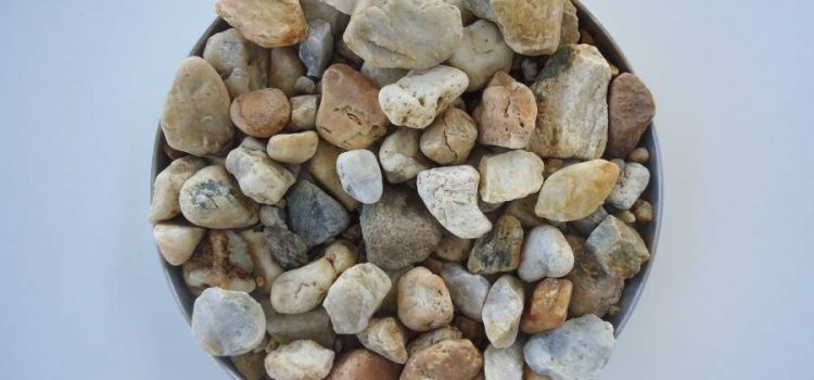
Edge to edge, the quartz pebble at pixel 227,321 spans 1.2 inches.
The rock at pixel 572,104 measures 1.1 inches across.
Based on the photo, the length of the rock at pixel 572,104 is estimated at 1.8 inches.
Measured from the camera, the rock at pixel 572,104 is 15.4 inches away.
